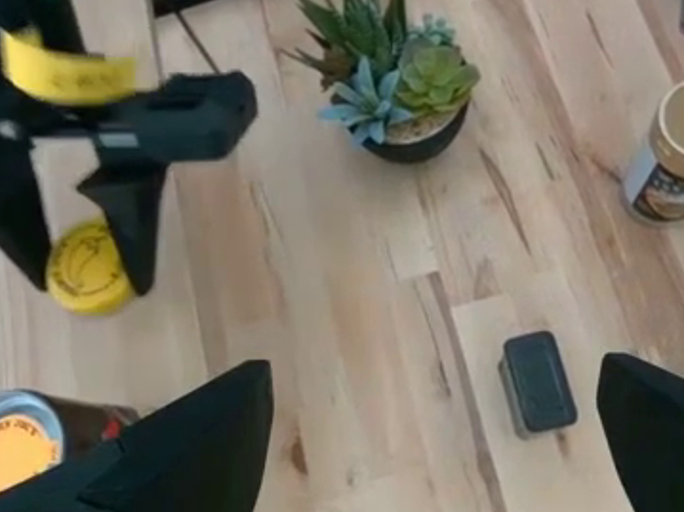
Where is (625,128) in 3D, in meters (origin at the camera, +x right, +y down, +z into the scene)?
(0.227, -0.102, 0.483)

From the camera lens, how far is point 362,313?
47.6 centimetres

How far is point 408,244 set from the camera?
1.597 feet

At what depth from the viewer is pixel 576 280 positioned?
1.479 ft

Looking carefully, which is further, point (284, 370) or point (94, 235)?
point (284, 370)

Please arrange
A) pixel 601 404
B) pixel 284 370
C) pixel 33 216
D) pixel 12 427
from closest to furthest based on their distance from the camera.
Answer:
pixel 601 404, pixel 12 427, pixel 33 216, pixel 284 370

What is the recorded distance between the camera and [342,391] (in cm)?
45.9

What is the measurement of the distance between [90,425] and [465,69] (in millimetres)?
340

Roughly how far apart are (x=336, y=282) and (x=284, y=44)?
23.5cm

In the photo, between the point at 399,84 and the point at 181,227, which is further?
the point at 399,84

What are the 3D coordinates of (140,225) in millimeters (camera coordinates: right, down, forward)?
(-89, -13, 280)

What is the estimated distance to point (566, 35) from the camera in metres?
0.521

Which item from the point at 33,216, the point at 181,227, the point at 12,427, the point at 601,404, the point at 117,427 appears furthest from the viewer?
the point at 181,227

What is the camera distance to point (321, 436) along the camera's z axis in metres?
0.452

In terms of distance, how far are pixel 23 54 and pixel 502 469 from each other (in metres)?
0.367

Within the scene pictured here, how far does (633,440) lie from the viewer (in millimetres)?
90

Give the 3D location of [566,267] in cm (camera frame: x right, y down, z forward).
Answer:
(17.0, 0.9, 45.6)

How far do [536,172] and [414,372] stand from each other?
0.186 meters

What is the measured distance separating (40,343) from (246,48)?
1.114 ft

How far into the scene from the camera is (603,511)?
1.299 ft

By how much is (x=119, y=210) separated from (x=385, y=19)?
26.7cm

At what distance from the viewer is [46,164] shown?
409mm
